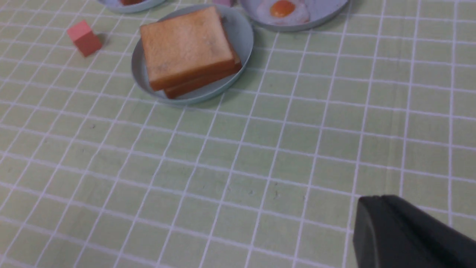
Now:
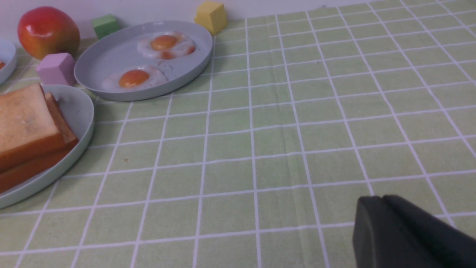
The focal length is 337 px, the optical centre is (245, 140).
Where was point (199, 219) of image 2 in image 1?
[318, 143]
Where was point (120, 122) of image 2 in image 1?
[268, 50]
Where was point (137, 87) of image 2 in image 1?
[284, 19]
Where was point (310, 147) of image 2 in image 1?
[414, 107]
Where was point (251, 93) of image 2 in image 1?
[377, 44]
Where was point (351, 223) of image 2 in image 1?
[426, 174]
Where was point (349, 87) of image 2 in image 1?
[469, 57]
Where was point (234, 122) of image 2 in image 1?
[357, 70]
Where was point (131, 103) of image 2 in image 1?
[278, 33]
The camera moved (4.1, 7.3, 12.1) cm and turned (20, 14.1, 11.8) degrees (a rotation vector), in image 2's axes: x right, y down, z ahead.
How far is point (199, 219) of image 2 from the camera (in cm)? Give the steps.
Same point in image 1: (318, 143)
Lens distortion: small
Corrected for the turn = (318, 143) rotated by (-20, -14.1, -11.8) degrees = (247, 257)
Shift in x = 247 - 199 = 48 px
Pixels from centre = 247 - 245 = 2 px
Depth = (focal length * move right - pixels from centre * move ahead) / shift = (337 * 4.1 - 2 * 12.1) / 48 = (1381.7 - 24.2) / 48 = 1357.5 / 48 = 28.3 cm
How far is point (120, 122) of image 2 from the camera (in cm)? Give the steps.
Same point in image 1: (268, 50)
Lens distortion: small
Corrected for the turn = (268, 50) rotated by (-20, -14.1, -11.8) degrees = (178, 175)
Shift in x = 178 - 120 = 58 px
Pixels from centre = 178 - 245 = -67 px
Depth = (focal length * move right - pixels from centre * move ahead) / shift = (337 * 4.1 - (-67) * 12.1) / 58 = (1381.7 - (-810.7)) / 58 = 2192.4 / 58 = 37.8 cm
